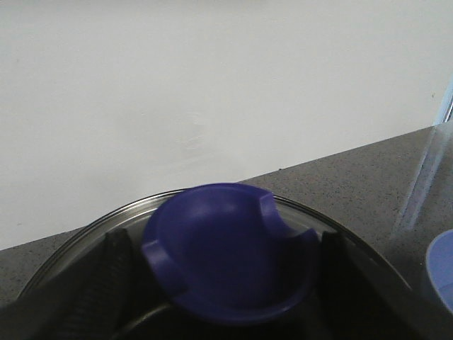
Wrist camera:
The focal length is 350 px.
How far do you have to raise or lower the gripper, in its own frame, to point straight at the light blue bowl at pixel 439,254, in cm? down: 11.9 centimeters
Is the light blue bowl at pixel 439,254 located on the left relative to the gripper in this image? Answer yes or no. no
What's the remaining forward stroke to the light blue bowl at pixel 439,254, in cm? around 16.2 centimeters
